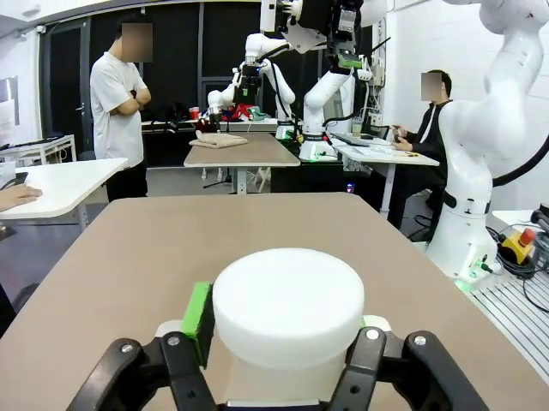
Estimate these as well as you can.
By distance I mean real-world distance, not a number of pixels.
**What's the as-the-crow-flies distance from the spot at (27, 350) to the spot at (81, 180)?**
around 741 millimetres

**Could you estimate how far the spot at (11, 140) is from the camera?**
around 3739 millimetres

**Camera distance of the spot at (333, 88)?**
around 1557 millimetres

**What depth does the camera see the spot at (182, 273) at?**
around 408 millimetres

